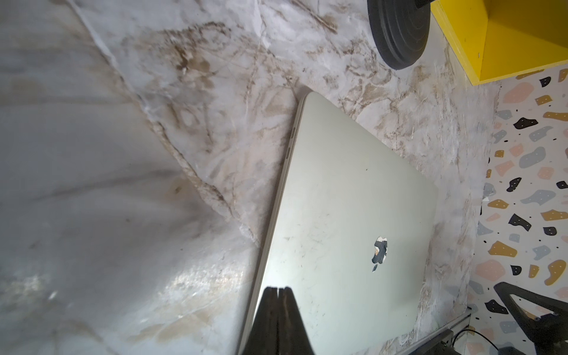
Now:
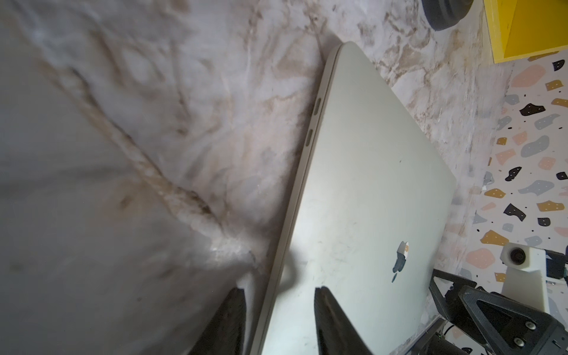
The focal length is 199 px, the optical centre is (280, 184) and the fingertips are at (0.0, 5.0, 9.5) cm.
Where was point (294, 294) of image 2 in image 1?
[280, 260]
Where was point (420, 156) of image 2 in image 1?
[390, 166]
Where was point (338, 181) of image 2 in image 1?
[312, 183]
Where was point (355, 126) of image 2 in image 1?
[322, 144]
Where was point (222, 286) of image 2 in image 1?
[230, 249]
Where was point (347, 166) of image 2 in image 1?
[319, 172]
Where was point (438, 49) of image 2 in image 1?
[402, 82]
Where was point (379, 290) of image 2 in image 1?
[360, 276]
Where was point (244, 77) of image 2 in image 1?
[244, 118]
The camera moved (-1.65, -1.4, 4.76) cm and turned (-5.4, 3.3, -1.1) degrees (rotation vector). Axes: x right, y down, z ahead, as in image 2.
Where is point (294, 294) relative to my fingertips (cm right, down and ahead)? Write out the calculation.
Same point in image 1: (280, 260)
Lens distortion: small
Without the rotation = (280, 260) rotated by (5.4, -3.3, 1.1) degrees = (267, 239)
Shift in y = 239 - 294 = -55 px
Pixels from centre = 239 - 184 = 55 px
Depth = (focal length * move down - pixels from centre * move ahead) / shift = (199 * (-1.4) - 55 * 4.76) / (-55) = (-278.6 - 261.8) / (-55) = -540.4 / (-55) = 9.8 cm
Right of the camera: about 0.7 cm
Down from the camera: about 5.1 cm
Offset = (right, down, depth) - fingertips = (0.7, 5.1, 9.8) - (0.0, 5.0, 9.5) = (0.7, 0.1, 0.3) cm
Is that point where the fingertips would close? yes
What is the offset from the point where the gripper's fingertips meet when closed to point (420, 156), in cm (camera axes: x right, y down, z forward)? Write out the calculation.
Same point in image 1: (390, 166)
Lens distortion: small
Without the rotation = (390, 166) rotated by (5.4, -3.3, 1.1) degrees = (377, 150)
Shift in x = 377 - 420 = -43 px
Pixels from centre = 377 - 280 = 97 px
Depth = (focal length * move right - pixels from centre * move ahead) / shift = (199 * (-1.65) - 97 * 4.76) / (-43) = (-328.35 - 461.72) / (-43) = -790.07 / (-43) = 18.4 cm
Right of the camera = (x - centre x) * depth / focal length = (420 - 280) * 18.4 / 199 = 12.9 cm
Down from the camera = (y - centre y) * depth / focal length = (156 - 184) * 18.4 / 199 = -2.6 cm
Offset = (right, down, depth) - fingertips = (12.9, -2.6, 18.4) - (0.0, 5.0, 9.5) = (12.9, -7.6, 8.9) cm
Is that point where the fingertips would close? no
